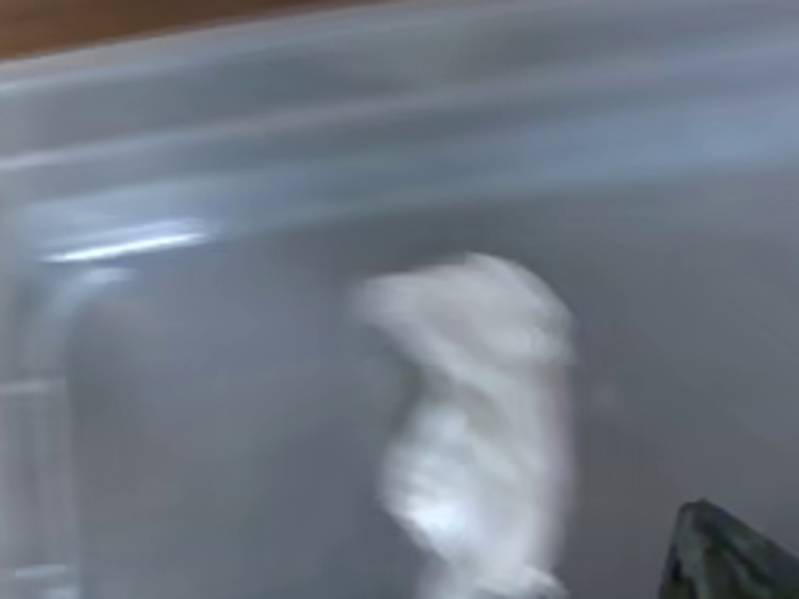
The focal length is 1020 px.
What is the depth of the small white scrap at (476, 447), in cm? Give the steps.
Actual size ≈ 4.6 cm
Endpoints: (386, 459), (568, 435)
Size in the image = √((568 - 386)² + (459 - 435)²) = 184 px
Depth = focal length · actual size / size in the image = 1020 · 4.6 / 184 = 25.5 cm
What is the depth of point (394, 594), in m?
0.245
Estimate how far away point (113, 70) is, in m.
0.175
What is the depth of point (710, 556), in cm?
8.7
